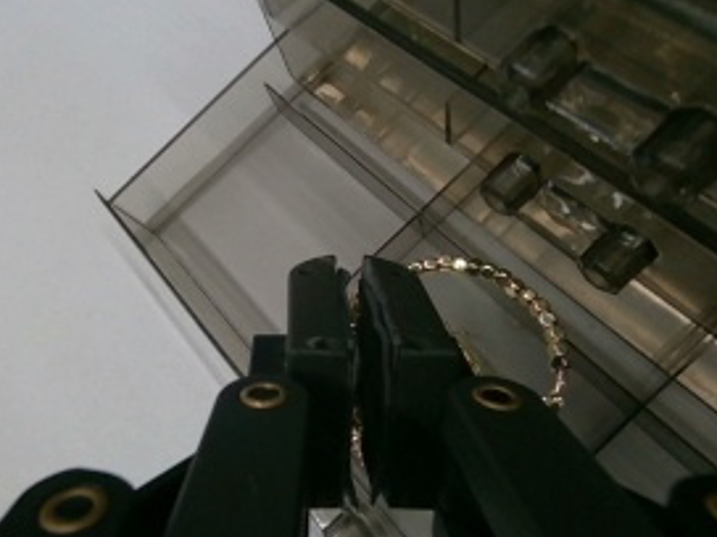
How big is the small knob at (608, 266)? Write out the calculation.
Physical size ≈ 1.2 cm
Opposite edges: (592, 283), (640, 235)
Apparent size = √((640 − 592)² + (283 − 235)²) = 68 px
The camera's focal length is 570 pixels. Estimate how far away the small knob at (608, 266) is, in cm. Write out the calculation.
Distance from the camera = focal length × physical size / apparent size = 570 × 1.2 / 68 = 10.1 cm
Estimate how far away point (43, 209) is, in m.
0.227
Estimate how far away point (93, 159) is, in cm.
22.8
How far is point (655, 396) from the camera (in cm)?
14.2
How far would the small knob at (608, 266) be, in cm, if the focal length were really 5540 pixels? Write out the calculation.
Distance from the camera = focal length × physical size / apparent size = 5540 × 1.2 / 68 = 97.8 cm
